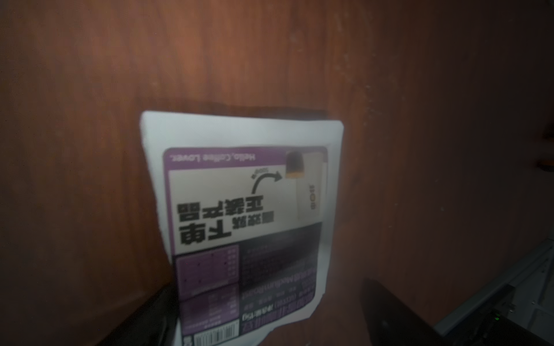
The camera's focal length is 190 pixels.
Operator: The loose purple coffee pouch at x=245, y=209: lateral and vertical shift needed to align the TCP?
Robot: 0.013 meters left, 0.035 meters up.
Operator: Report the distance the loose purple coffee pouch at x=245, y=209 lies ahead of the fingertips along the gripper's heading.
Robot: ~0.012 meters.
